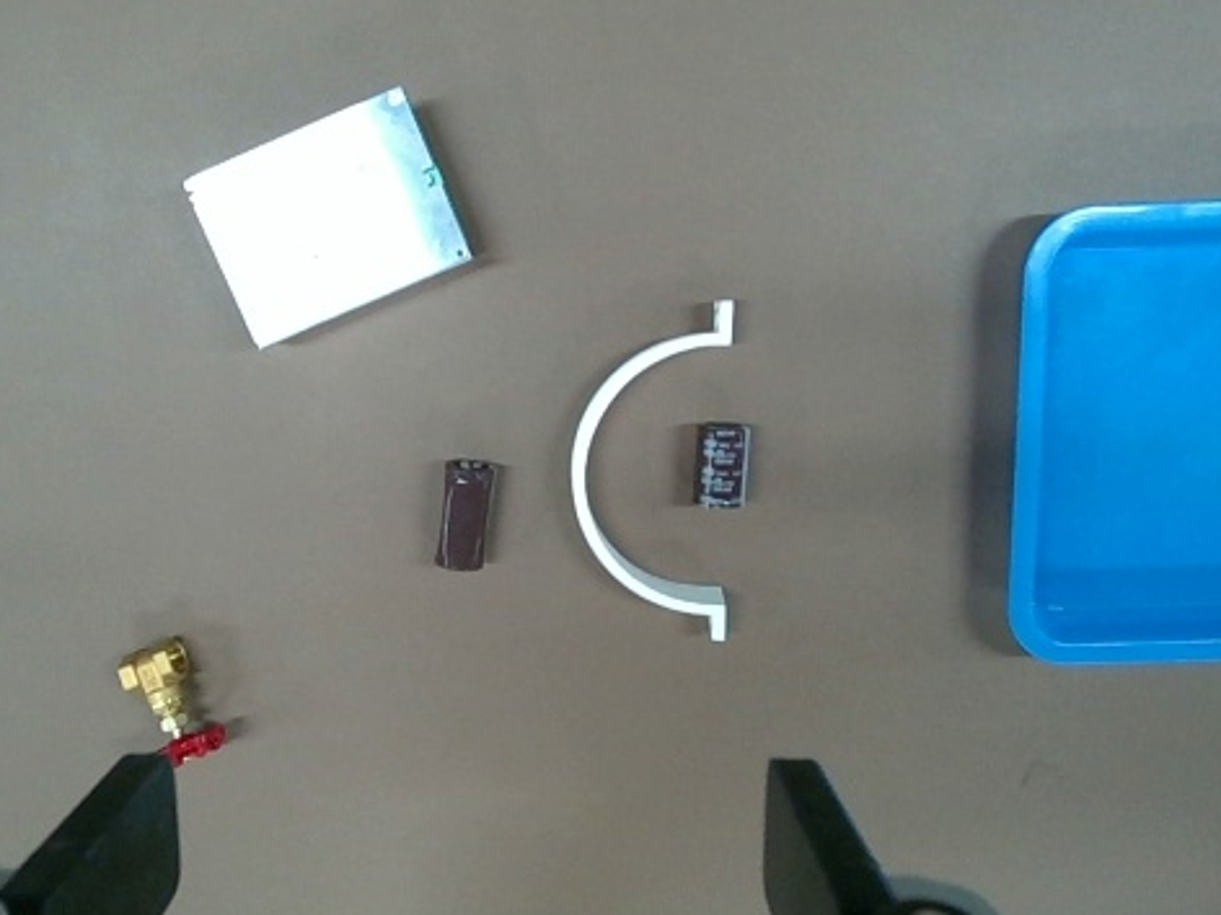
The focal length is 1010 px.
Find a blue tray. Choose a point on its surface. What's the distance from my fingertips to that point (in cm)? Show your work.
Where the fingertips would meet: at (470, 813), depth ≈ 16.4 cm
Blue tray: at (1183, 463), depth ≈ 59.0 cm
Forward = object depth - fingertip depth = 59.0 - 16.4 = 42.6 cm
Right of the fingertips ≈ 39.6 cm
Down from the fingertips ≈ -4.5 cm
Distance = √(forward² + right² + down²) = √(42.6² + 39.6² + (-4.5)²) = 58.3 cm
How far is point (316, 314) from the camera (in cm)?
55.2
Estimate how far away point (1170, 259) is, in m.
0.57
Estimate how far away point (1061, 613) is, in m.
0.60
